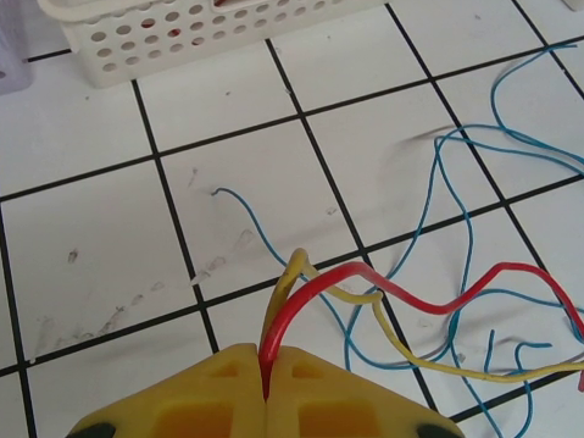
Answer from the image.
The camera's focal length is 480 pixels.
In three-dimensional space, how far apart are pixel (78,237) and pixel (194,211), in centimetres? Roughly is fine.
7

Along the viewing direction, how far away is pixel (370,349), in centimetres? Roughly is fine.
27

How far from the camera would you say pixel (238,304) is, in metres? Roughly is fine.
0.27

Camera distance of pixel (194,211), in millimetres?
289

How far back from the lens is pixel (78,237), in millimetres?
275

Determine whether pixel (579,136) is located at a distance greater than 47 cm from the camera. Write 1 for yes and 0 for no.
0

